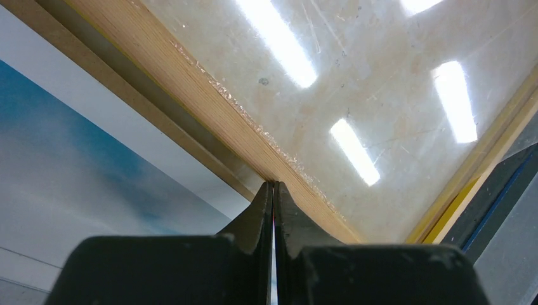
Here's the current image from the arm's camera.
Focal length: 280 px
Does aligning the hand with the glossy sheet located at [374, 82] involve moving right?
yes

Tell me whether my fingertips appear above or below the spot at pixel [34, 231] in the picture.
above

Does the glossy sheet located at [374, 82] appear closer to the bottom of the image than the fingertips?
no

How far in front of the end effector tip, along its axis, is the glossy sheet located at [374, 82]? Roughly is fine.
about 0.08 m

